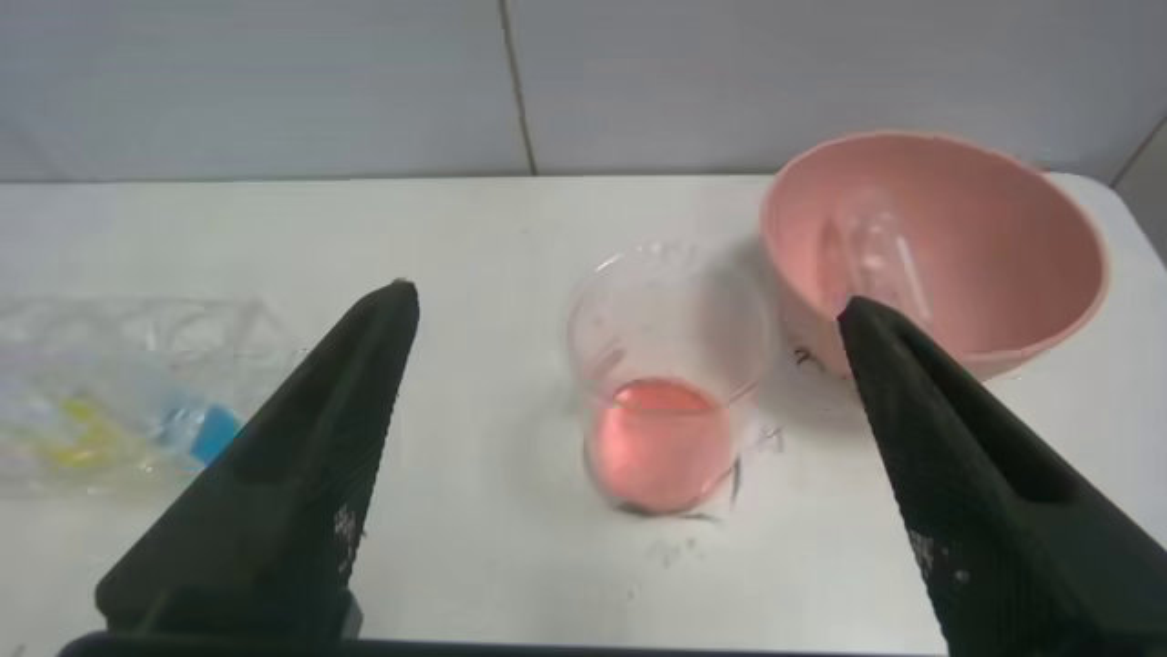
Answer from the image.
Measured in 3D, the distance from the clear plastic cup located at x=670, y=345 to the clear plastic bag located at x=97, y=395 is thirty centimetres.
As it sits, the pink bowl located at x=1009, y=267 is seven centimetres tall.
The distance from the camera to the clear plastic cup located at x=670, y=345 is thirty-four centimetres.
